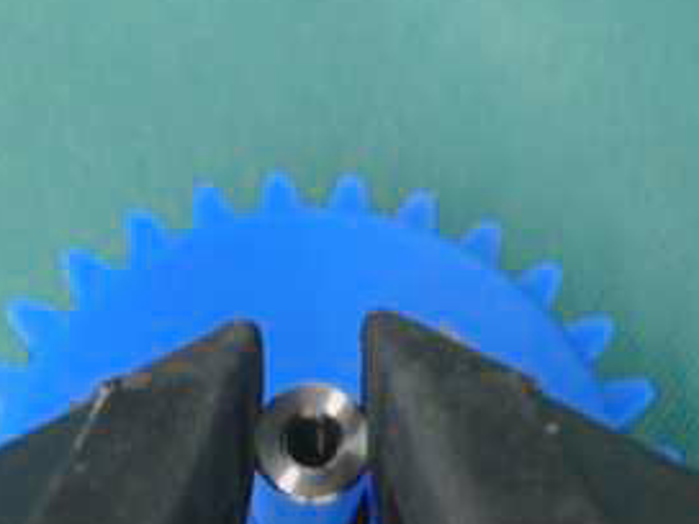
Pixel (x=345, y=129) lies at roughly 23.5 centimetres from the camera.
The estimated depth of pixel (x=548, y=73) from the camera is 24.0 centimetres.
Between the silvery shaft at (x=312, y=476) and the gear at (x=317, y=268), the lens is nearest to the silvery shaft.
From the viewpoint of this photo, pixel (x=222, y=373) is 13.3 centimetres away.
